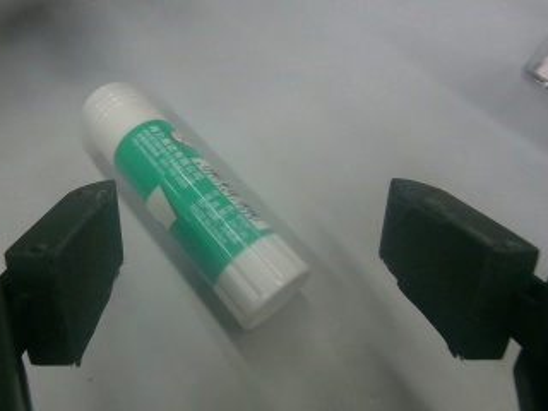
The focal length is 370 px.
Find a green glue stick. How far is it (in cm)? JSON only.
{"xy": [254, 271], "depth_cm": 9.7}
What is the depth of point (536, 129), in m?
0.137
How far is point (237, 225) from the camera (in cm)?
10.3
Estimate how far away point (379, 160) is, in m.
0.137
